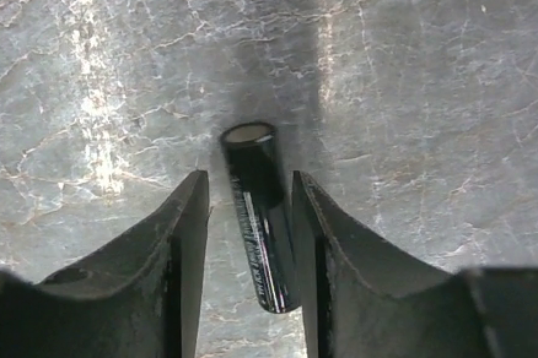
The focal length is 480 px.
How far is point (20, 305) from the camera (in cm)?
3.5
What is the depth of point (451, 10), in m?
0.146
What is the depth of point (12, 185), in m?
0.165
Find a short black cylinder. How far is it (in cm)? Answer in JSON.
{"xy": [249, 145], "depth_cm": 14.9}
